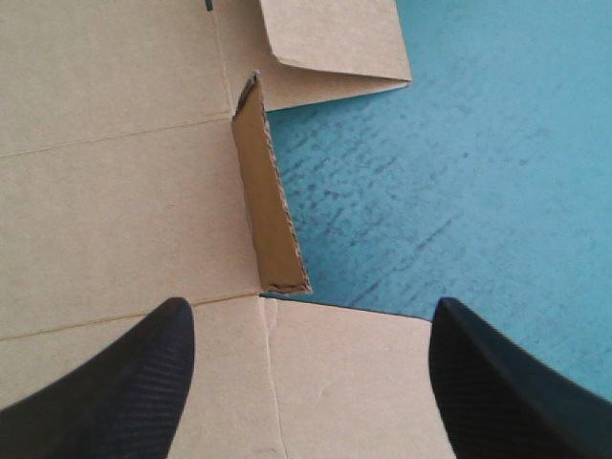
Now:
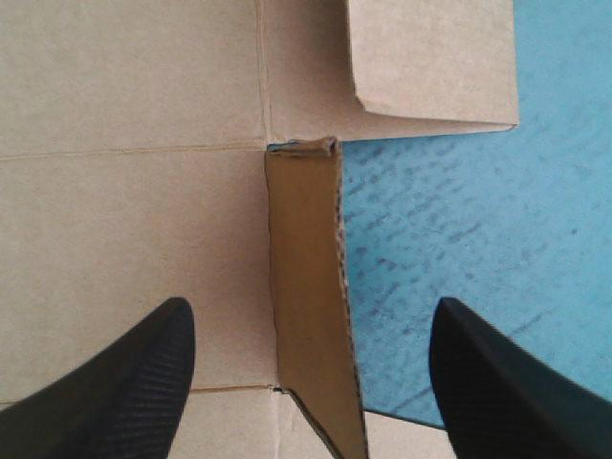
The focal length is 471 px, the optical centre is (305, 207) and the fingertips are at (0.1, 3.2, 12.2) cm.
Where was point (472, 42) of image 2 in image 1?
[360, 21]
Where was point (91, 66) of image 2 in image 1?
[100, 75]
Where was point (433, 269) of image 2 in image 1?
[366, 194]
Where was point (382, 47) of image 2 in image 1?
[289, 24]
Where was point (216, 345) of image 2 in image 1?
[213, 267]
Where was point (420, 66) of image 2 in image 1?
[319, 36]
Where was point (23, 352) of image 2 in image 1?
[71, 288]
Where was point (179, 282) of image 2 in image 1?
[181, 223]
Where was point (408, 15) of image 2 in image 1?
[305, 3]
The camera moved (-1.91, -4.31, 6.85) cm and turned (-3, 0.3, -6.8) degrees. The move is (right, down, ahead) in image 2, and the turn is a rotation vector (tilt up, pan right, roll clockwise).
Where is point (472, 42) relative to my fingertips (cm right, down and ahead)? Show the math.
Same point in image 1: (360, 21)
Lens distortion: small
Without the rotation = (360, 21) rotated by (3, -0.3, 6.8) degrees = (382, 0)
Parallax in x = 382 - 472 = -90 px
Pixels from centre = 382 - 305 = 77 px
Depth = (focal length * move right - pixels from centre * move ahead) / parallax = (471 * (-1.91) - 77 * 6.85) / (-90) = (-899.61 - 527.45) / (-90) = -1427.06 / (-90) = 15.9 cm
Right of the camera = (x - centre x) * depth / focal length = (472 - 305) * 15.9 / 471 = 5.6 cm
Down from the camera = (y - centre y) * depth / focal length = (42 - 207) * 15.9 / 471 = -5.6 cm
Offset = (right, down, depth) - fingertips = (5.6, -5.6, 15.9) - (0.1, 3.2, 12.2) = (5.5, -8.8, 3.7) cm
Between the fingers? no
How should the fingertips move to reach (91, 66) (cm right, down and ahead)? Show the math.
Same point in image 1: (100, 75)
Lens distortion: small
Without the rotation = (100, 75) rotated by (3, -0.3, 6.8) degrees = (112, 24)
Parallax in y = 24 - 66 = -42 px
Pixels from centre = 24 - 207 = -183 px
Depth = (focal length * move down - pixels from centre * move ahead) / parallax = (471 * (-4.31) - (-183) * 6.85) / (-42) = (-2030.01 - (-1253.55)) / (-42) = -776.46 / (-42) = 18.5 cm
Right of the camera ≈ -8.3 cm
Down from the camera ≈ -5.5 cm
Offset = (right, down, depth) - fingertips = (-8.3, -5.5, 18.5) - (0.1, 3.2, 12.2) = (-8.4, -8.7, 6.3) cm
Between the fingers? no
